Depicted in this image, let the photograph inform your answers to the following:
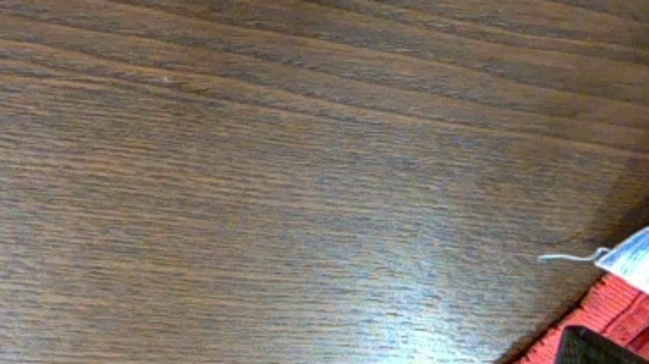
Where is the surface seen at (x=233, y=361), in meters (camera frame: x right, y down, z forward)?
(-0.025, 0.049, 0.158)

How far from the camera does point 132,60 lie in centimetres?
11.9

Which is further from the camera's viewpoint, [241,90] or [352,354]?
[352,354]

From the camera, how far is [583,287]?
0.559 ft

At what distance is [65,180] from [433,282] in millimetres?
98

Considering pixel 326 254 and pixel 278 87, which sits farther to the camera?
pixel 326 254

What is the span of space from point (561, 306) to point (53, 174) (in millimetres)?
143

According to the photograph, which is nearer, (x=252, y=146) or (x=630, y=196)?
(x=252, y=146)

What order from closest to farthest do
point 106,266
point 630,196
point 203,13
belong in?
point 203,13 → point 106,266 → point 630,196

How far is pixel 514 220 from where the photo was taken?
0.511 ft

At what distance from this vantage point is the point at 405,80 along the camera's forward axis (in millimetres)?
133

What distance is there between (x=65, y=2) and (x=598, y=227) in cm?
14.6

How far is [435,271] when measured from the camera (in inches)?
6.22

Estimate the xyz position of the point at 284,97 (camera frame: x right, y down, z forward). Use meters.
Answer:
(-0.009, -0.019, 0.129)

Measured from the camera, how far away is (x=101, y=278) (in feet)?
0.457

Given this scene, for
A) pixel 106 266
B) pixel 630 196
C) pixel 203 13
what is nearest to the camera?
pixel 203 13

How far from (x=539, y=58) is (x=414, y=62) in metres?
0.031

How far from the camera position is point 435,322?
0.165m

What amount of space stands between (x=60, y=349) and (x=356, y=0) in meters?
0.114

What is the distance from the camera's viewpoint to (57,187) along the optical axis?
12.7 cm

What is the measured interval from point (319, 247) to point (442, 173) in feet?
0.118

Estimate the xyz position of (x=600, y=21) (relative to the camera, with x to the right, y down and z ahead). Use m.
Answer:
(0.064, -0.038, 0.137)

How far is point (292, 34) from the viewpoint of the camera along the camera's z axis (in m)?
0.123
